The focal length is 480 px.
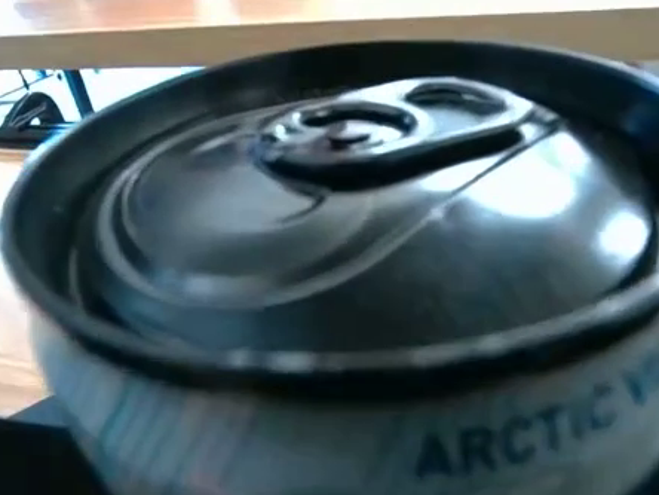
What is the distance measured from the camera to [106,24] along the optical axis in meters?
0.161

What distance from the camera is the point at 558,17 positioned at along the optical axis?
11.4 centimetres

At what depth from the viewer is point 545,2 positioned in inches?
4.81

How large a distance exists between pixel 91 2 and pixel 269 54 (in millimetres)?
138

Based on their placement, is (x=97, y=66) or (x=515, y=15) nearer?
(x=515, y=15)

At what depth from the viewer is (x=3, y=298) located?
291 millimetres

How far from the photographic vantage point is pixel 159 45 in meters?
0.149

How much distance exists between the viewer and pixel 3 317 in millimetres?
275

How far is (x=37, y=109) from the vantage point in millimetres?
493

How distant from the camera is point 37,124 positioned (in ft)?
1.610

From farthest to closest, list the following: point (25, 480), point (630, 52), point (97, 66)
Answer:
point (97, 66) → point (630, 52) → point (25, 480)

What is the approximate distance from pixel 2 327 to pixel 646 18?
1.040ft

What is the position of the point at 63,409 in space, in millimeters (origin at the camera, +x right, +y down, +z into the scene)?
(-35, 21, 62)

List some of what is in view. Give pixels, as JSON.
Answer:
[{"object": "white can", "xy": [386, 277]}]

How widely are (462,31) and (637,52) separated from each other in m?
0.041

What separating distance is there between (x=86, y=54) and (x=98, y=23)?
0.050 feet

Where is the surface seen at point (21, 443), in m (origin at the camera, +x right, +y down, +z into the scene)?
(-0.027, 0.017, 0.041)
